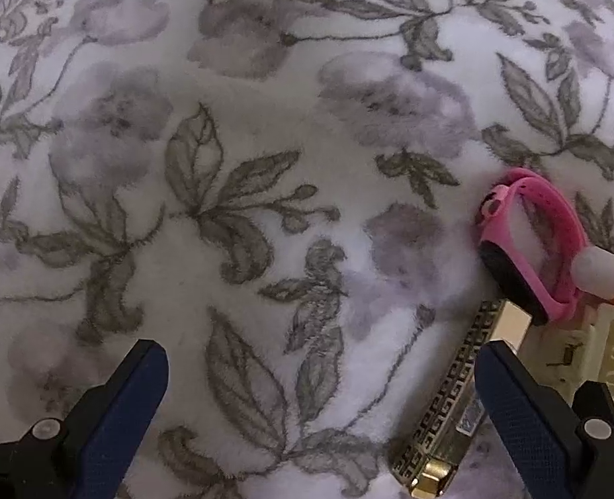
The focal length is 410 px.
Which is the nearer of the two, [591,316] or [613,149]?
[591,316]

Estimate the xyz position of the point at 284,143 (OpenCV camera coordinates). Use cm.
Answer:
(-1.0, -4.5, 16.9)

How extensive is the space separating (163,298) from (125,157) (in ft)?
0.213

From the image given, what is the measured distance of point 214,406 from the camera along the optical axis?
14.7 cm

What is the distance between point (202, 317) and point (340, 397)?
0.062m

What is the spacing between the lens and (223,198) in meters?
0.163

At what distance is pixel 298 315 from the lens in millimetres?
155

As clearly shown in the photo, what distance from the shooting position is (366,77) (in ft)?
0.585

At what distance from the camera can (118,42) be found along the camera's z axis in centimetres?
17.8

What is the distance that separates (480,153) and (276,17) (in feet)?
0.402

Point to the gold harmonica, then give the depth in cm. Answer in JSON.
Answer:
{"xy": [460, 401], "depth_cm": 13.1}

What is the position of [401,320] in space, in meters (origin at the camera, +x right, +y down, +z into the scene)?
(0.037, 0.028, 0.156)

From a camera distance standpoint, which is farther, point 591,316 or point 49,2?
point 49,2

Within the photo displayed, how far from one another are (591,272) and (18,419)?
253 mm

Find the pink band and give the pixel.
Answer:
[526,242]

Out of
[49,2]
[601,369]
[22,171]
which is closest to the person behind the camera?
[601,369]

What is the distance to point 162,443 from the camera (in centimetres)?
14.2

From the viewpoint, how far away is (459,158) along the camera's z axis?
171 mm

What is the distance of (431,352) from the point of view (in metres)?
0.154
